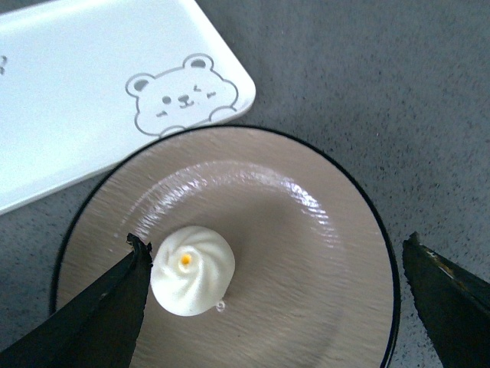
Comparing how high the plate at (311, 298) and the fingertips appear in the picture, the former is lower.
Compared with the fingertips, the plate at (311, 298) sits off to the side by 1.4 inches right.
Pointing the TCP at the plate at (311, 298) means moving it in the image down.
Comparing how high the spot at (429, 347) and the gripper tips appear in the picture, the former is lower.
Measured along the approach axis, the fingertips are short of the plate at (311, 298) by 2.4 inches.
